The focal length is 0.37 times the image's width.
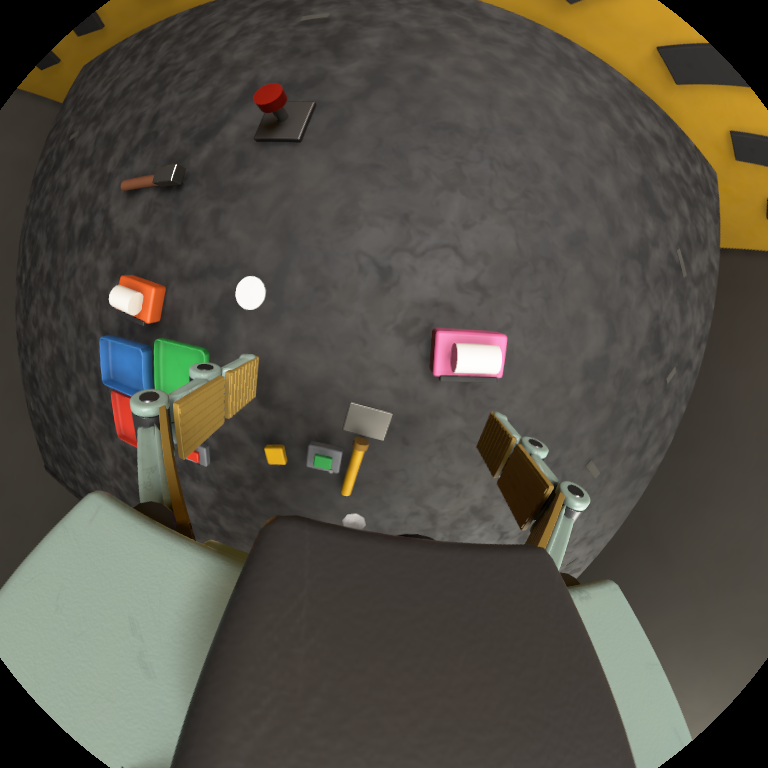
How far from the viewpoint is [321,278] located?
0.328 m

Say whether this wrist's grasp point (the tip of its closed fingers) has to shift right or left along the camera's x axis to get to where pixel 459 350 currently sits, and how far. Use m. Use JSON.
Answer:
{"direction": "right", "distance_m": 0.090}

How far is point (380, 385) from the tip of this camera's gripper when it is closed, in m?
0.168

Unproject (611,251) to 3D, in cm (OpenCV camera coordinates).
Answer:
(35.1, -20.4, 30.5)

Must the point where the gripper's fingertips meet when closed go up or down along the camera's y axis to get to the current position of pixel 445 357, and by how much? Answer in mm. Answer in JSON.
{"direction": "up", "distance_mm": 46}

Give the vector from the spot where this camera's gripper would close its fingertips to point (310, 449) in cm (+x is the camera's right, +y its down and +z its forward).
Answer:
(-9.5, 7.7, 18.0)

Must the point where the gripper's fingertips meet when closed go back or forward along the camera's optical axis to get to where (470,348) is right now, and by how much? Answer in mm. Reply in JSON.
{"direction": "forward", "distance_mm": 95}

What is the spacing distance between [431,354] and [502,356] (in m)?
0.089

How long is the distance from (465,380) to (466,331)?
0.059 metres

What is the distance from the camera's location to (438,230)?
30.9cm

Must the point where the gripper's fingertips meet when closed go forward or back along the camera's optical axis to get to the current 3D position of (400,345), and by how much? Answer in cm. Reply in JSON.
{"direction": "forward", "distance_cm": 15.1}

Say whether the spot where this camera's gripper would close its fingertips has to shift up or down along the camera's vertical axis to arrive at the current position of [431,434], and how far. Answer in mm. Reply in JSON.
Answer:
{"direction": "down", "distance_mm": 57}

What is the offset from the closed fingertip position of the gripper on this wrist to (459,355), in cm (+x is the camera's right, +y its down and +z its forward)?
(9.0, -4.5, 9.2)

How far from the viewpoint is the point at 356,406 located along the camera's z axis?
37.7 centimetres

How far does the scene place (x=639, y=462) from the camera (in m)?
0.432

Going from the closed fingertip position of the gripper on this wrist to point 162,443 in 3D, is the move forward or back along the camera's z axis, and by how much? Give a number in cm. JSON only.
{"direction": "back", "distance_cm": 12.4}

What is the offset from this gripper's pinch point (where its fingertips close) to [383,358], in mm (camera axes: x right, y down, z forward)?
(8, -47, 156)

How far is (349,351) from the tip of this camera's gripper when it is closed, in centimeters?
16.6

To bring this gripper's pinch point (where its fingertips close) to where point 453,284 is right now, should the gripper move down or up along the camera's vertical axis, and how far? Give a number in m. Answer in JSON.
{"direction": "up", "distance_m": 0.138}

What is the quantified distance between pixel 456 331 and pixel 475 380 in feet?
0.211
